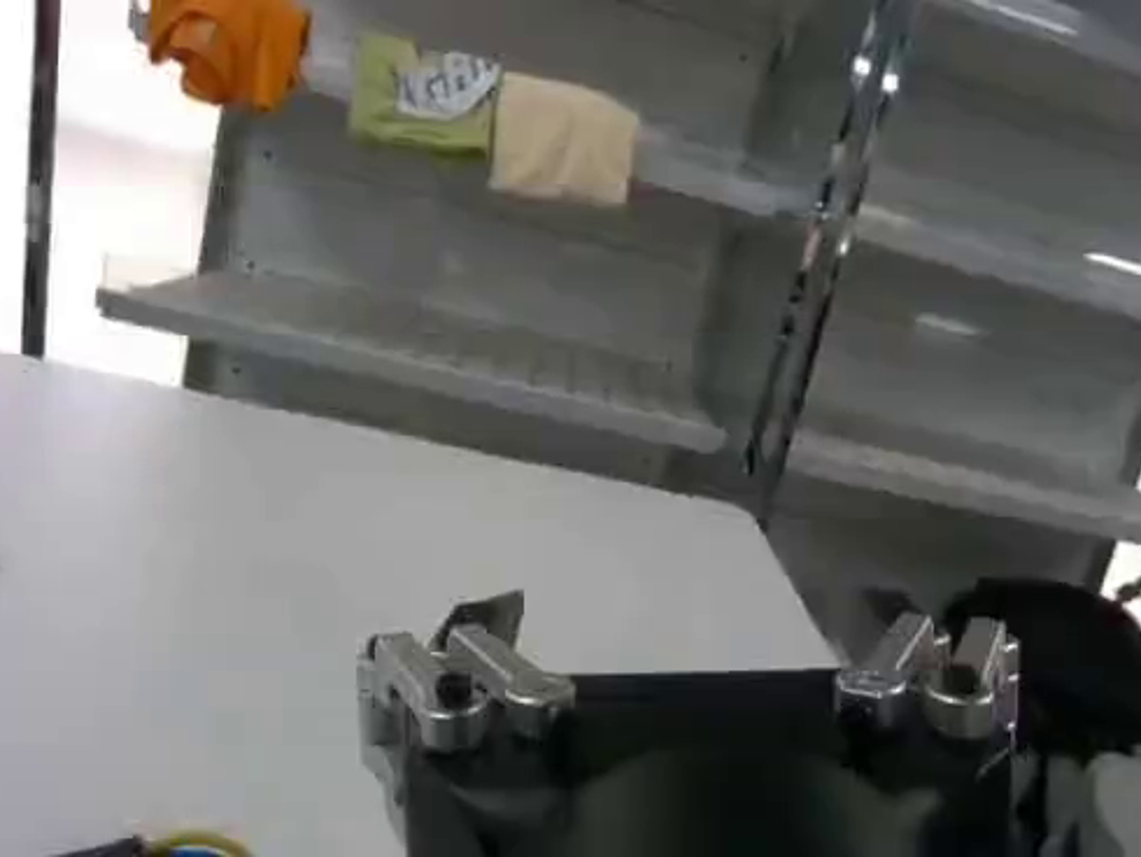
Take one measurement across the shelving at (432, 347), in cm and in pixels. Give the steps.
Physical size ≈ 86.0 cm
Edges: (155, 285), (698, 408)
Apparent size = √((698 - 155)² + (408 - 285)²) = 557 px
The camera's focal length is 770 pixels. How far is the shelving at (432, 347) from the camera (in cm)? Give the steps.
Distance = focal length × physical size / apparent size = 770 × 86.0 / 557 = 118.9 cm
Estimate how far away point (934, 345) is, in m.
1.580
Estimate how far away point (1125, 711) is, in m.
1.157
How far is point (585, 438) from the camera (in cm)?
151.1
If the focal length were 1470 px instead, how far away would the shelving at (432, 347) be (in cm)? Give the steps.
Distance = focal length × physical size / apparent size = 1470 × 86.0 / 557 = 227.0 cm
